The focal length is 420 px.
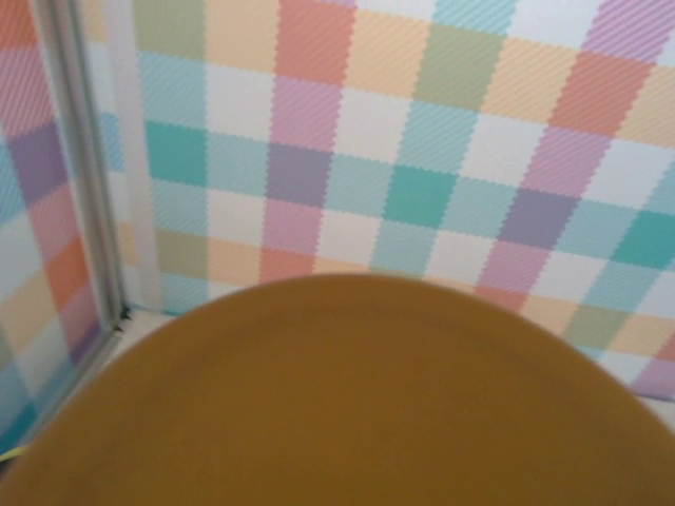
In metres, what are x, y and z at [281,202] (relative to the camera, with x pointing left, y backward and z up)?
(0.075, -0.615, 0.076)

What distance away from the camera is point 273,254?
0.67m

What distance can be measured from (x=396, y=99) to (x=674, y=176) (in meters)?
0.39

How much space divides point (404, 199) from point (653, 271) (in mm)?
400

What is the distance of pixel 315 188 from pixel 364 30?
0.21 meters

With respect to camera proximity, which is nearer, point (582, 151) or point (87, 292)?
point (582, 151)

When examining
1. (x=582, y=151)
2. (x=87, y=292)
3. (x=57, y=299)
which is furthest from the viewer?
(x=87, y=292)

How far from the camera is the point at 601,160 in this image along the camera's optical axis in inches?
21.22

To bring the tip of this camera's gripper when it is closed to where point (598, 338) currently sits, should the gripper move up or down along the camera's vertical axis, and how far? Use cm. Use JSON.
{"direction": "down", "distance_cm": 11.0}

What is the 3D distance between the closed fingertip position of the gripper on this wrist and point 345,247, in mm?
558

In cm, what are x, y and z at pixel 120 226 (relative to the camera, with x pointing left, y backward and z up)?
(33.9, -66.3, 4.6)

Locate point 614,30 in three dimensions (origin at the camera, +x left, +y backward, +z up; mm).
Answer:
(-316, -458, 251)

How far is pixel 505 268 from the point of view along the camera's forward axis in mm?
644

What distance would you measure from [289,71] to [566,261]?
490 mm

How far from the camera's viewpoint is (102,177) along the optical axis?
606 mm

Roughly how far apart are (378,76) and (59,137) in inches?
16.60

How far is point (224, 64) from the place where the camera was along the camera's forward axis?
51.5 cm

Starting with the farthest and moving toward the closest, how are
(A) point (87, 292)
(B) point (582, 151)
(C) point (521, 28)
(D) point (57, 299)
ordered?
1. (A) point (87, 292)
2. (D) point (57, 299)
3. (B) point (582, 151)
4. (C) point (521, 28)

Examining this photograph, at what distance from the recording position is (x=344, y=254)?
2.153ft

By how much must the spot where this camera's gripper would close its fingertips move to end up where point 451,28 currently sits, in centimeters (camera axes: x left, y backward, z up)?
(-13.7, -37.9, 29.4)

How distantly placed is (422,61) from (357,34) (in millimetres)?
84

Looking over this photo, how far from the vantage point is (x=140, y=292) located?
73.6cm

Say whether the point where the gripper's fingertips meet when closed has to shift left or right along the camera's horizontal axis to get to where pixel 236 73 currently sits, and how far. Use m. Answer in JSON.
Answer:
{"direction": "left", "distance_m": 0.120}

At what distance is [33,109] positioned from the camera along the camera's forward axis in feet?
1.59

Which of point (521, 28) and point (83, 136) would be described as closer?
point (521, 28)

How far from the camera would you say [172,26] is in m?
0.50
